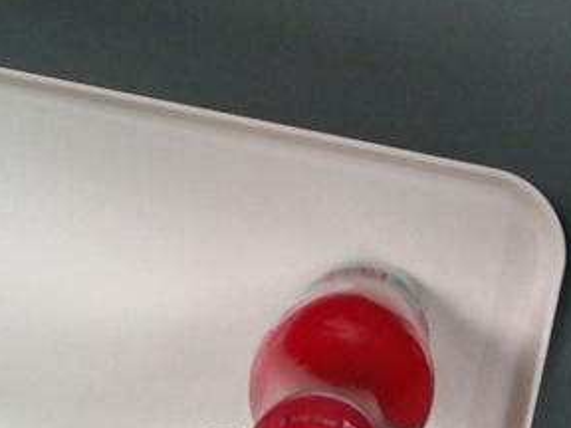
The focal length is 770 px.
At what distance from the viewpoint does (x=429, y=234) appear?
32.1 cm

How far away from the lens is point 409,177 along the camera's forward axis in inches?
12.81

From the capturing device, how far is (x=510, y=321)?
311 millimetres

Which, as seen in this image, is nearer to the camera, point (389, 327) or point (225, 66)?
point (389, 327)

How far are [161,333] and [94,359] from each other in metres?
0.032

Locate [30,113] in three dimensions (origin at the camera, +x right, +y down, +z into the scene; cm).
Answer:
(-11.6, -4.6, 36.0)

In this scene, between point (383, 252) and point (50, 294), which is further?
point (50, 294)

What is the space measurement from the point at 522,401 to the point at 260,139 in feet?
0.516

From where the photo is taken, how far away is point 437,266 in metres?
0.319

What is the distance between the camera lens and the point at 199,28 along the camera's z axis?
34.9 centimetres

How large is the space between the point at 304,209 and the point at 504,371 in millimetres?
109

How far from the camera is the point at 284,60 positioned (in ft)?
1.118

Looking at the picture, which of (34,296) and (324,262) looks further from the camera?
(34,296)

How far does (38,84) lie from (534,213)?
0.230m

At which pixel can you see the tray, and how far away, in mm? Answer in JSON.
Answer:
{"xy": [6, 292], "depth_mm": 353}

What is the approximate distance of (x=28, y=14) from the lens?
1.199 ft

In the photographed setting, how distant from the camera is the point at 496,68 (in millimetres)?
323

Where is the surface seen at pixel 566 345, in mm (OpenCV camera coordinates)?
(116, 55, 307)
